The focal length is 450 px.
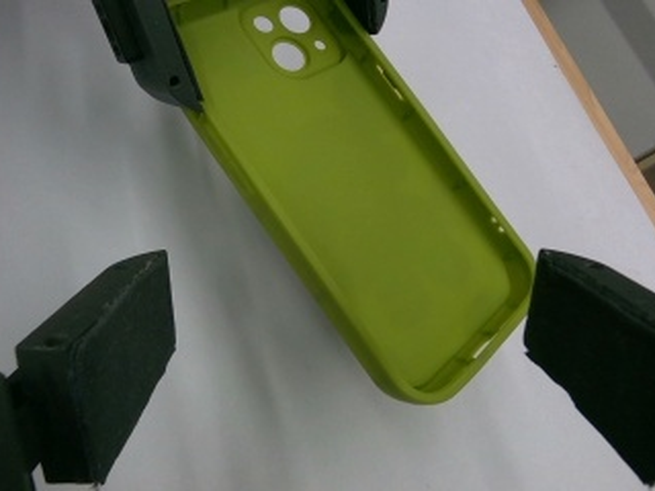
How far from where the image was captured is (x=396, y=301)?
147 millimetres

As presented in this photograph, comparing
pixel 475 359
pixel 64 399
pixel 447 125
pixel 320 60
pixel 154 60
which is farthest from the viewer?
pixel 447 125

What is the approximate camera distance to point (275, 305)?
0.179 meters

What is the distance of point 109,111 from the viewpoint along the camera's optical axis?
0.182 m

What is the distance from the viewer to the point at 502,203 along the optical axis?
11.28 inches

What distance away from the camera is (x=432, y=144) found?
16.6 centimetres

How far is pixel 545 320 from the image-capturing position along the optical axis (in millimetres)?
90

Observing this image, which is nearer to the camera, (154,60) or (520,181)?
(154,60)

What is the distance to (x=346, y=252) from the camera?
0.146m

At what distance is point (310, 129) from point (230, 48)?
4.0 cm

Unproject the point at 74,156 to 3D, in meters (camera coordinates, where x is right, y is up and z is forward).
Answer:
(-0.097, 0.034, 0.166)

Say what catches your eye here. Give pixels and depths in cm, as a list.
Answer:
- phone case [361, 174]: 15.7 cm

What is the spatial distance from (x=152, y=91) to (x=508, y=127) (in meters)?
0.279

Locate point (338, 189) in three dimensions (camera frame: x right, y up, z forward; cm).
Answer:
(0.4, 1.9, 15.2)

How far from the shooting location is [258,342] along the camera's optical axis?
169 millimetres

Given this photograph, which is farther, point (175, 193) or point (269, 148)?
point (175, 193)

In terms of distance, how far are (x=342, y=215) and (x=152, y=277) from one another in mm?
77

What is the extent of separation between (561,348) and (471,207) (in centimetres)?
8.9
